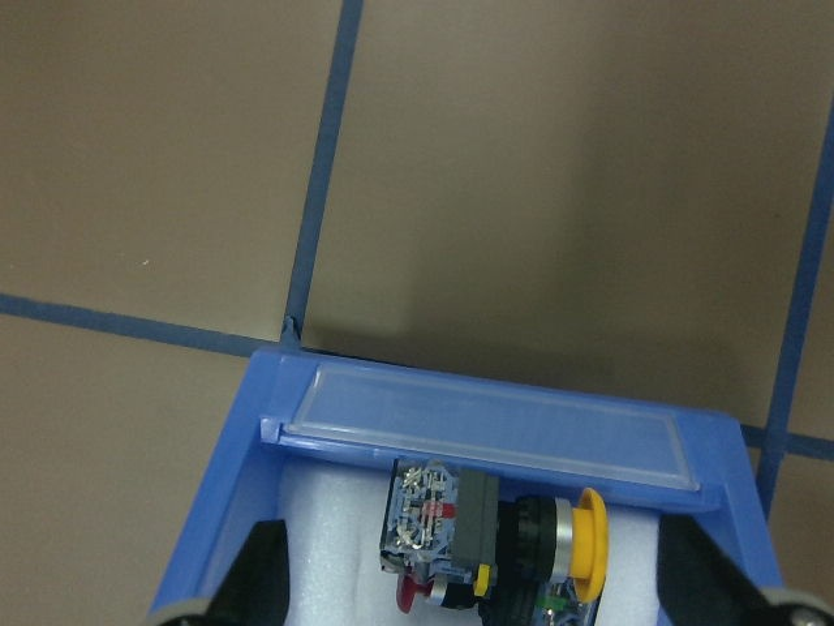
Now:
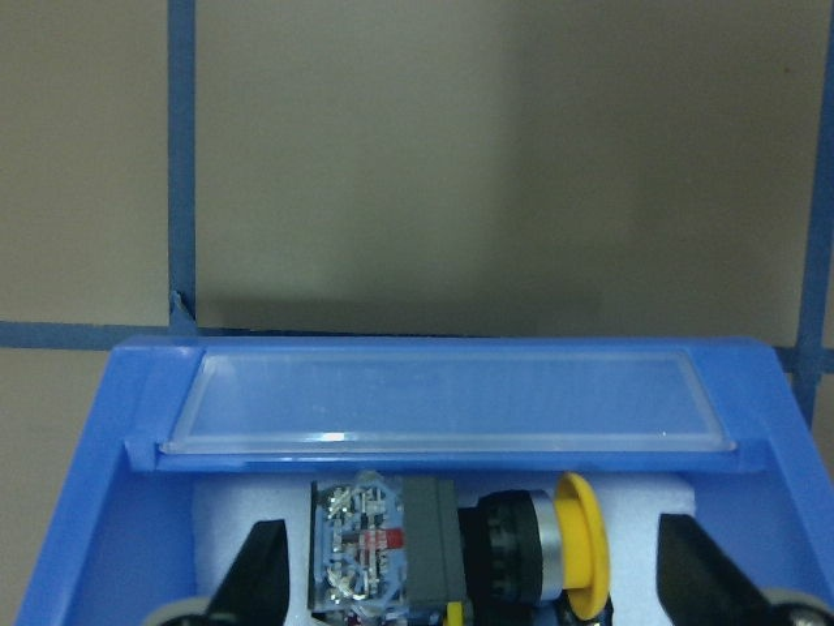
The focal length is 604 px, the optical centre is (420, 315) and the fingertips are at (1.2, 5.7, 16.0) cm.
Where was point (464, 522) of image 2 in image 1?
[501, 509]
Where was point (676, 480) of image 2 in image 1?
[655, 514]
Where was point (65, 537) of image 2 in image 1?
[216, 482]
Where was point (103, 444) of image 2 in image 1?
[245, 418]
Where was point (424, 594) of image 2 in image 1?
[463, 554]
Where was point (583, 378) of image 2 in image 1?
[595, 424]
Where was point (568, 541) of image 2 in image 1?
[578, 540]
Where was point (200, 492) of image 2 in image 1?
[287, 472]
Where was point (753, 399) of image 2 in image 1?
[717, 456]
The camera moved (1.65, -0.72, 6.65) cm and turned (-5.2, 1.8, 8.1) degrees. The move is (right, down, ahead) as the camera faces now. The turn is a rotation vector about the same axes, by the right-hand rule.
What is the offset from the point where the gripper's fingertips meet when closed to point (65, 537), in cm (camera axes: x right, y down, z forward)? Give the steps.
Match in image 1: (216, 482)
Lens distortion: small
With the camera's turn undone = (216, 482) rotated by (5.2, -1.8, -8.1) degrees = (221, 454)
Disparity in x = 221 - 65 = 156 px
Pixels from centre = 221 - 420 = -199 px
Depth = (focal length × move right - pixels from centre × move ahead) / disparity = (604 × 1.65 - (-199) × 6.65) / 156 = (996.6 - (-1323.35)) / 156 = 2319.95 / 156 = 14.9 cm
Right of the camera = (x - centre x) × depth / focal length = (65 - 420) × 14.9 / 604 = -8.8 cm
Down from the camera = (y - centre y) × depth / focal length = (537 - 315) × 14.9 / 604 = 5.5 cm
Offset = (right, down, depth) - fingertips = (-8.8, 5.5, 14.9) - (1.2, 5.7, 16.0) = (-10.0, -0.2, -1.1) cm
Would closing now pinch that exact spot? no
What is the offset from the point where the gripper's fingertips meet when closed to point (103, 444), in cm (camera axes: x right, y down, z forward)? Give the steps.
Match in image 1: (245, 418)
Lens distortion: small
With the camera's turn undone = (245, 418) rotated by (5.2, -1.8, -8.1) degrees = (239, 388)
Disparity in x = 239 - 103 = 136 px
Pixels from centre = 239 - 420 = -181 px
Depth = (focal length × move right - pixels from centre × move ahead) / disparity = (604 × 1.65 - (-181) × 6.65) / 136 = (996.6 - (-1203.65)) / 136 = 2200.25 / 136 = 16.2 cm
Right of the camera = (x - centre x) × depth / focal length = (103 - 420) × 16.2 / 604 = -8.5 cm
Down from the camera = (y - centre y) × depth / focal length = (444 - 315) × 16.2 / 604 = 3.5 cm
Offset = (right, down, depth) - fingertips = (-8.5, 3.5, 16.2) - (1.2, 5.7, 16.0) = (-9.7, -2.2, 0.2) cm
Would closing now pinch that exact spot? no
